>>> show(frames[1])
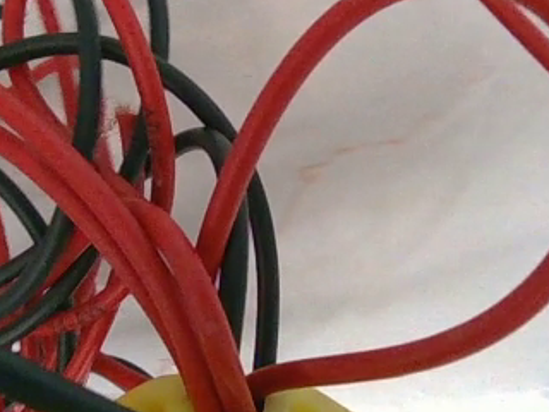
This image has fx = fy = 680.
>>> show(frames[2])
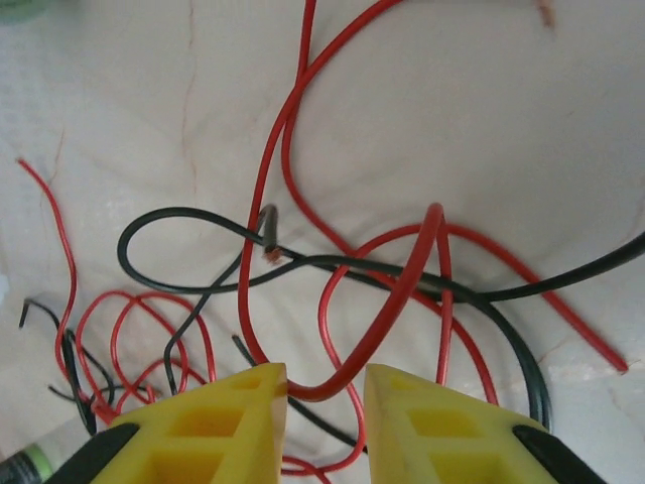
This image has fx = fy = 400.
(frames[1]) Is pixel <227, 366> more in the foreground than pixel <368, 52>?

yes

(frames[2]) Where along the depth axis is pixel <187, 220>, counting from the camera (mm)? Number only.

191

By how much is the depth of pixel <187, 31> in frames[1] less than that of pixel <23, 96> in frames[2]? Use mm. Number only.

92

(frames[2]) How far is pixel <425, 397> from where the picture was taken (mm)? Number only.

74

